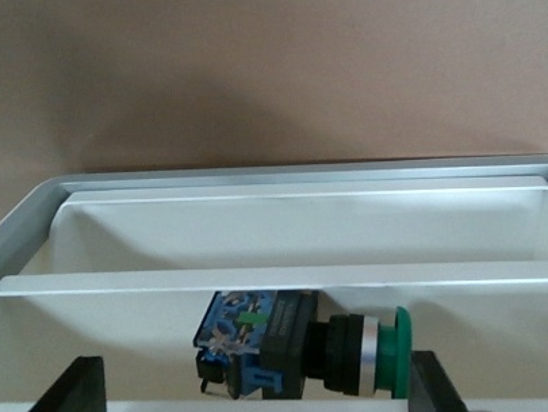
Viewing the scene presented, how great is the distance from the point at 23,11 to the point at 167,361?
0.18 m

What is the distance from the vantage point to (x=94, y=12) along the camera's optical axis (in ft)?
0.82

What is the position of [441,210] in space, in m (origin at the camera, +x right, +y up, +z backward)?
(0.083, -0.002, -0.257)

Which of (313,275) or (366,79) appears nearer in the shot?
(313,275)

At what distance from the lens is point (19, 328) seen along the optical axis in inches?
9.02

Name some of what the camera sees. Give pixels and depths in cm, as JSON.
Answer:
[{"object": "green-capped button", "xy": [302, 343], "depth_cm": 19.1}, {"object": "stacked drawer fronts", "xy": [302, 231], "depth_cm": 27.0}]

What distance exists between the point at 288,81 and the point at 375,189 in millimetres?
68

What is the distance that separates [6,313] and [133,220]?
0.08 meters

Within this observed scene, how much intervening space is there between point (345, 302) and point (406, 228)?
0.07 meters

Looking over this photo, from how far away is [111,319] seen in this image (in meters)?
0.23

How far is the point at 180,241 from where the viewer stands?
27.8 centimetres

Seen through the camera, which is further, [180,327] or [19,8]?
[19,8]

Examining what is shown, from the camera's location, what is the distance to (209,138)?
11.04 inches

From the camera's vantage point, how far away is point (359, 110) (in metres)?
0.26

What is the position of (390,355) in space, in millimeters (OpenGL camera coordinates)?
(41, -53, -188)

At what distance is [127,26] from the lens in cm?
25.2

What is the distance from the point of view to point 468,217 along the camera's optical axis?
255mm

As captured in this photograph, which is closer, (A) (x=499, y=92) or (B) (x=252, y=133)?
(A) (x=499, y=92)
